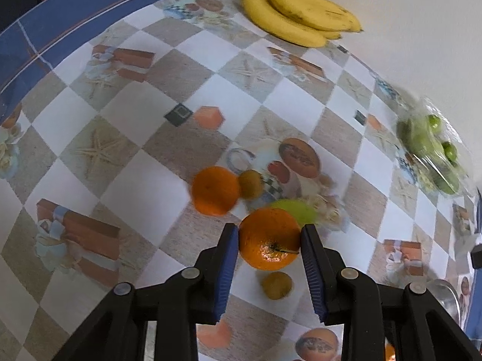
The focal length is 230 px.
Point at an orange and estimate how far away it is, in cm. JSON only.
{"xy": [270, 232], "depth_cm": 11.9}
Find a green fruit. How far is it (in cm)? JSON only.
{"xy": [435, 123], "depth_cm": 34.8}
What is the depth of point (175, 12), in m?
0.27
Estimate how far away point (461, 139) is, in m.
0.36
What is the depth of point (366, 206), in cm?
25.8
